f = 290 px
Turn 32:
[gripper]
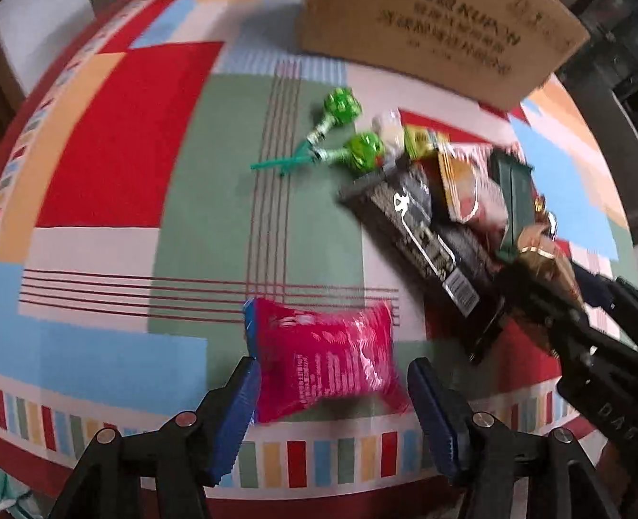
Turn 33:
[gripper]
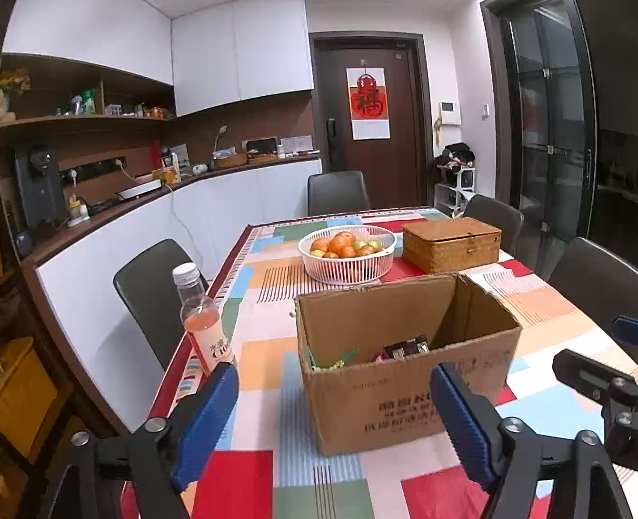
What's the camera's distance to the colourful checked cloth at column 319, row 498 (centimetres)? 24.3
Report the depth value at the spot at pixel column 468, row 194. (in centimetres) 206.8
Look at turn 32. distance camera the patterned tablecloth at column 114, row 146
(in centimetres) 14.8
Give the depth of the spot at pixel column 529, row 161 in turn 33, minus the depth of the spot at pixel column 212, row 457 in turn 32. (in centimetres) 147.1
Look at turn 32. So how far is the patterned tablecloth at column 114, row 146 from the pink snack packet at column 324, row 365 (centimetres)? 18.5
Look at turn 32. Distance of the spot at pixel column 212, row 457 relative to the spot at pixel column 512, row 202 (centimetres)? 23.0
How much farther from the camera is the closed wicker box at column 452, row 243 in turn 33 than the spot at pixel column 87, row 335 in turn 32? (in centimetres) 54.9
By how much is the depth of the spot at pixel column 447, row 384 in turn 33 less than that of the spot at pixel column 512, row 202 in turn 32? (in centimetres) 8.1
